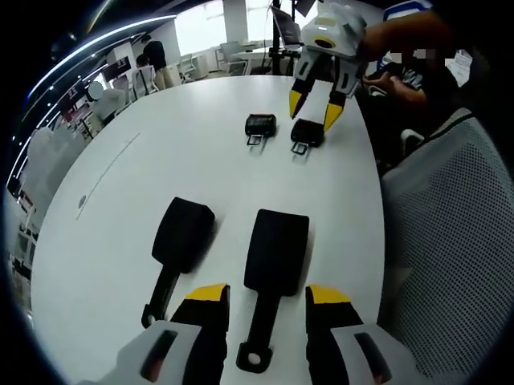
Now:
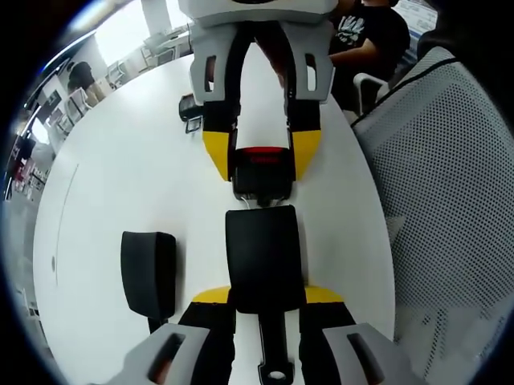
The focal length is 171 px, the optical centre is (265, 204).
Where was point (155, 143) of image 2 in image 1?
[217, 144]
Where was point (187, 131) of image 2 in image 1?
[248, 144]
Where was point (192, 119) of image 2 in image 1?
[254, 135]
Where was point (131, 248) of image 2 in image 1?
[177, 211]
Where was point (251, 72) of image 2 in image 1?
[310, 109]
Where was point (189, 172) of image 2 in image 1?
[241, 175]
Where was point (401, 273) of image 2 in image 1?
[390, 312]
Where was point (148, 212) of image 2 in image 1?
[197, 194]
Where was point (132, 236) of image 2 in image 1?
[182, 202]
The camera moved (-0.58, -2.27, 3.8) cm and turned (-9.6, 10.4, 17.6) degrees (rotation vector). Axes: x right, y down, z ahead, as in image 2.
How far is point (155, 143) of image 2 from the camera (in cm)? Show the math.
In image 1: (217, 144)
Lens distortion: too large to triangulate
Estimated depth: about 18.9 cm
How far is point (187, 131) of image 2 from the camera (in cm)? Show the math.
In image 1: (248, 144)
Lens distortion: too large to triangulate
Estimated depth: about 17.7 cm
